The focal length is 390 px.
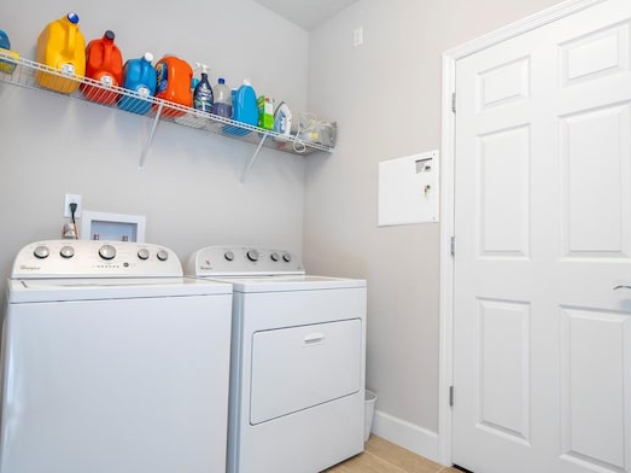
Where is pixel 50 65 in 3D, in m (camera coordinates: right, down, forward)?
(-1.10, -0.70, 1.59)

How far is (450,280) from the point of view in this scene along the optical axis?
193 centimetres

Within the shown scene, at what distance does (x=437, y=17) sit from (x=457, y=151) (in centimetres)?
75

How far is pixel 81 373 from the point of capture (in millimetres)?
1152

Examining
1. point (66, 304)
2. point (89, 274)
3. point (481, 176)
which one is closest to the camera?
point (66, 304)

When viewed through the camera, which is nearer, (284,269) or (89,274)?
(89,274)

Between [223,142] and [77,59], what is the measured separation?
870 mm

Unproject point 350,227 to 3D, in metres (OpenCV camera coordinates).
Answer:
(0.22, -0.06, 2.46)

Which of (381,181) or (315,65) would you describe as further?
(315,65)

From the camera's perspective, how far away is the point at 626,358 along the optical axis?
1402 mm

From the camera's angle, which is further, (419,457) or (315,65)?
(315,65)

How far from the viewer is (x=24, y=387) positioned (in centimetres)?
106

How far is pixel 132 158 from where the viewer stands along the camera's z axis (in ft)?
6.59

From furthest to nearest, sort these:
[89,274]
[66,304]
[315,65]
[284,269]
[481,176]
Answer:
1. [315,65]
2. [284,269]
3. [481,176]
4. [89,274]
5. [66,304]

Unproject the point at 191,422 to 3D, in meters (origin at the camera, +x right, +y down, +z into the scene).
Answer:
(-0.45, 0.67, 1.37)

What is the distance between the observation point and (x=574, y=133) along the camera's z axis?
5.13ft

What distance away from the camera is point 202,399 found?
1400mm

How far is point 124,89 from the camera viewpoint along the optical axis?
1.76 meters

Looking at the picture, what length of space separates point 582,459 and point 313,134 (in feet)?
6.78

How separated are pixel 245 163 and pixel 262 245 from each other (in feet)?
1.77

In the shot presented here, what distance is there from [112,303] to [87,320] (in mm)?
84

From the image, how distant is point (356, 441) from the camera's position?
1.91 m

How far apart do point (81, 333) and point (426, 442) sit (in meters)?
1.67
